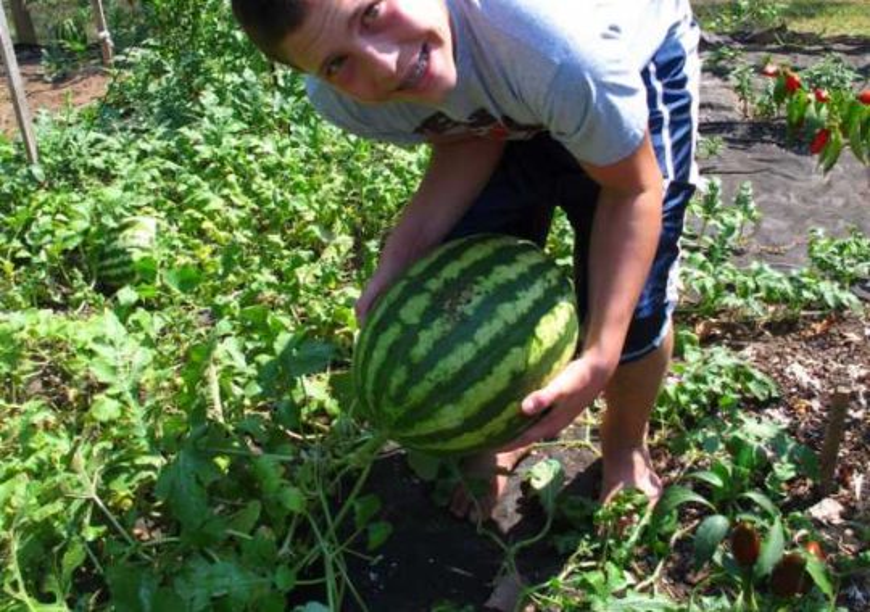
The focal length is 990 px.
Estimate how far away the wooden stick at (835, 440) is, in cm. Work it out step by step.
Endpoints: (843, 388), (821, 494)
Real size: about 24.9 cm
Size in the image = sqrt((843 - 821)^2 + (494 - 388)^2) = 108 px
Distance from the camera = focal length * real size / size in the image = 990 * 24.9 / 108 = 228.2 cm
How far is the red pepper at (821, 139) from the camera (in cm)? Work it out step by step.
Endpoints: (826, 128), (813, 154)
Real size: about 9.7 cm
Size in the image = sqrt((826 - 813)^2 + (154 - 128)^2) = 29 px
Distance from the camera = focal length * real size / size in the image = 990 * 9.7 / 29 = 331.1 cm
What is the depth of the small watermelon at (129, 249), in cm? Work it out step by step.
Endpoints: (148, 215), (103, 292)
Real size: about 30.6 cm
Size in the image = sqrt((148 - 103)^2 + (292 - 215)^2) = 89 px
Distance from the camera = focal length * real size / size in the image = 990 * 30.6 / 89 = 340.4 cm
